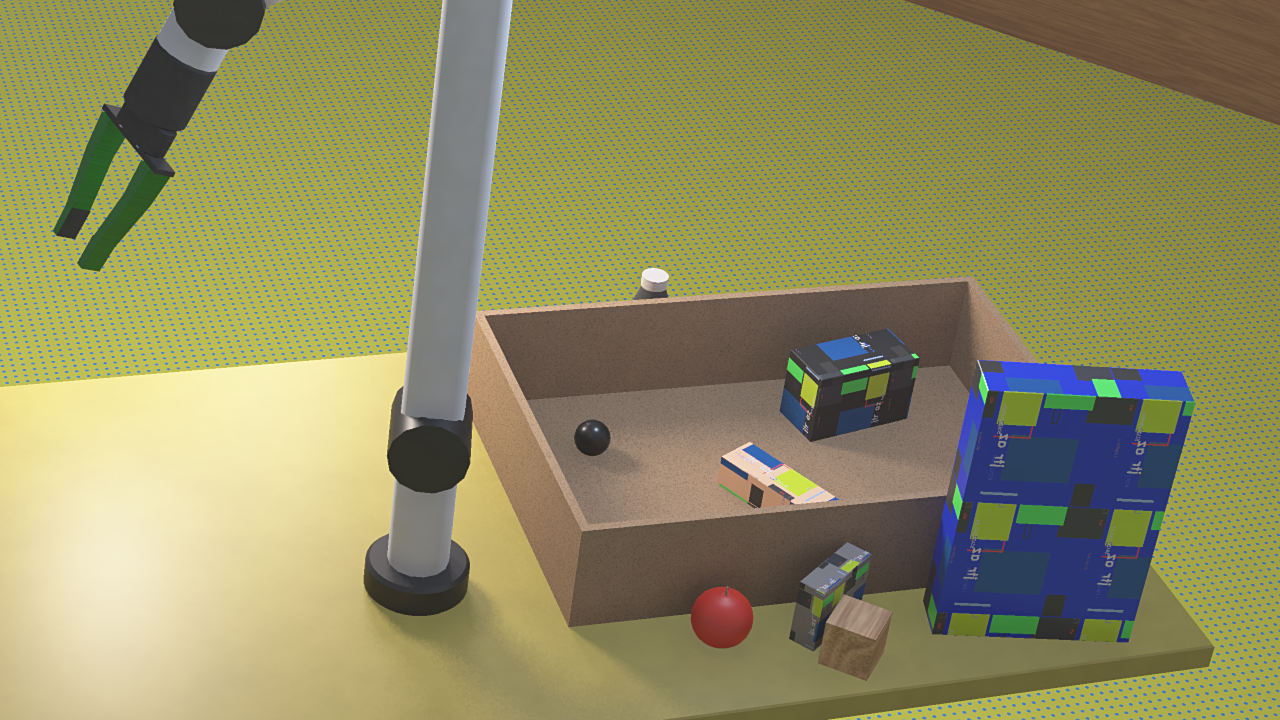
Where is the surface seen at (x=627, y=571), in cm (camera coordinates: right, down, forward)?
(-1.2, 21.0, 276.1)

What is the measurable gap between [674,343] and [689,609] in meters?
0.409

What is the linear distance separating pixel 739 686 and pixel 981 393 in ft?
1.222

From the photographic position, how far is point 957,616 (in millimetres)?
2830

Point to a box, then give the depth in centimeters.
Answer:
[1056, 500], 275.8 centimeters

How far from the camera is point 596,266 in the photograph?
5.157 meters

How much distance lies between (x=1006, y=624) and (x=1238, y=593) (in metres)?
1.809

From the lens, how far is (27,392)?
118.16 inches

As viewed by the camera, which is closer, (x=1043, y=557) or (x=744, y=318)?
(x=1043, y=557)

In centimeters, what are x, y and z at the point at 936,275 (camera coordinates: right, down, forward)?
(56.3, -16.0, 528.3)

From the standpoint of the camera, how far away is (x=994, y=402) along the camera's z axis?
2686mm

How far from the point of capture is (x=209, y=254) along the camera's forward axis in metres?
5.026

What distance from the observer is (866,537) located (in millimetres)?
2838

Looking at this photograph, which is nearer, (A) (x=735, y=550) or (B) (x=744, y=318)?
(A) (x=735, y=550)

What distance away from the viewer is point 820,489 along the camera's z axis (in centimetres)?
296.1

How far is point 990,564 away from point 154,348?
7.532 feet

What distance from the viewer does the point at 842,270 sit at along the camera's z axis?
17.243 feet

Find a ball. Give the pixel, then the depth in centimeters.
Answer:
(592, 437), 300.1 centimeters
